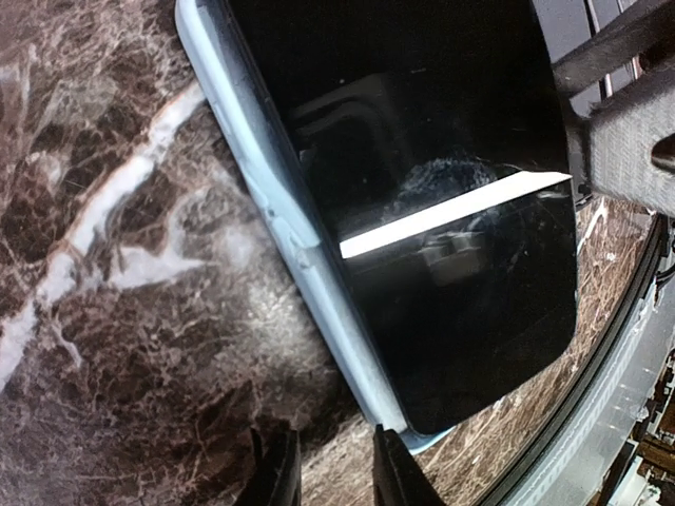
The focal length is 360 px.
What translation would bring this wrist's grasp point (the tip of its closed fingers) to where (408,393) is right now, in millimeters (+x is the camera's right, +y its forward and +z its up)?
(20, 4, 15)

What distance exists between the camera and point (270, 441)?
0.09 meters

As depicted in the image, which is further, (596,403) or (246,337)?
(596,403)

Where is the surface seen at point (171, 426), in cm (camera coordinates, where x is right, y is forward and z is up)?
(-3.9, 7.7, -4.2)

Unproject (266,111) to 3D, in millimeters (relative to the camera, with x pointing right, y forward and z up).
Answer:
(-12, 65, 27)

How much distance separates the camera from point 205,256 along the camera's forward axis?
0.07 meters

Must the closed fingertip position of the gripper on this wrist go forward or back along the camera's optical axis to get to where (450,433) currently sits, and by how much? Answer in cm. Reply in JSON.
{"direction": "forward", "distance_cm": 4.0}

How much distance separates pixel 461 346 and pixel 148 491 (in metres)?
0.10

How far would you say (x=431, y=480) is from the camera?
0.440 ft

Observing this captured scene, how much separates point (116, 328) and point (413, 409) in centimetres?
8.3

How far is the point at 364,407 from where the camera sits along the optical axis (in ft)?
0.32

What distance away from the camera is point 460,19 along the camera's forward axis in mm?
64

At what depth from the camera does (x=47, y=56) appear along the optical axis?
50 mm

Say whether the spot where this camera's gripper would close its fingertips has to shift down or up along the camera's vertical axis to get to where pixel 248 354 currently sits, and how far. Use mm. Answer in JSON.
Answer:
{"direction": "up", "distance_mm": 30}

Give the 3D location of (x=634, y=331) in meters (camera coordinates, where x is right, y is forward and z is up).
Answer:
(0.294, 0.256, -0.074)

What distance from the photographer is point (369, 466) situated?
0.11m

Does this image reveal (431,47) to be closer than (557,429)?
Yes

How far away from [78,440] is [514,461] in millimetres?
221

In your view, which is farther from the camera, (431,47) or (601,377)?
(601,377)

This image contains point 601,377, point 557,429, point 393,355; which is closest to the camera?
point 393,355

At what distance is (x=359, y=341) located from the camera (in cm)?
8.7

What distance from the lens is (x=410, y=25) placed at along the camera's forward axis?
6.3 centimetres

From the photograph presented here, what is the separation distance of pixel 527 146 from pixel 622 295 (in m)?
0.25

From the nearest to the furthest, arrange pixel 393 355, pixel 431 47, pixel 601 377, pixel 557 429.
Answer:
pixel 431 47 < pixel 393 355 < pixel 557 429 < pixel 601 377

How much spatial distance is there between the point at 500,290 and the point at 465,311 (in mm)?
12

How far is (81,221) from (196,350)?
38 millimetres

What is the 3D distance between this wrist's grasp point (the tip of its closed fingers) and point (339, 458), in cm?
1.7
